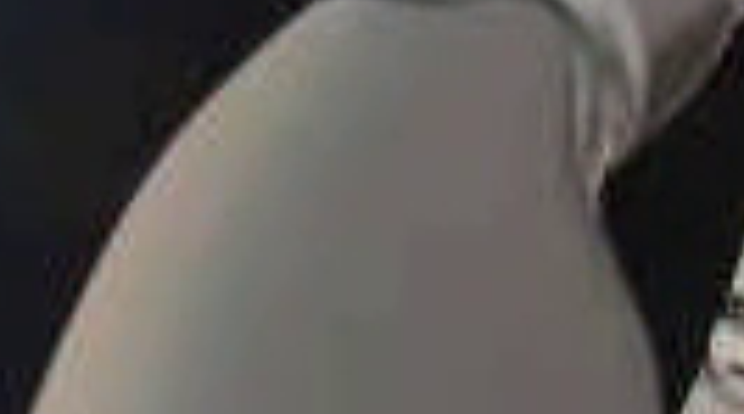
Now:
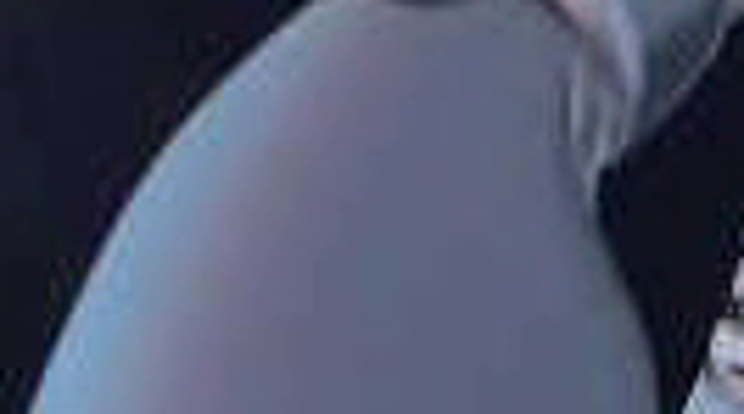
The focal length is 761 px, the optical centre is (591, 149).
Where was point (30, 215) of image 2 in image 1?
[44, 210]
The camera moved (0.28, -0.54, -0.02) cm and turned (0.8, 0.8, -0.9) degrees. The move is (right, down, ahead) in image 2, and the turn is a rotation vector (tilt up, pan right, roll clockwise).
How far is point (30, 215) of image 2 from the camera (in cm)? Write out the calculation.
Match in image 1: (44, 210)
Lens distortion: too large to triangulate
Estimated depth ≈ 83.0 cm
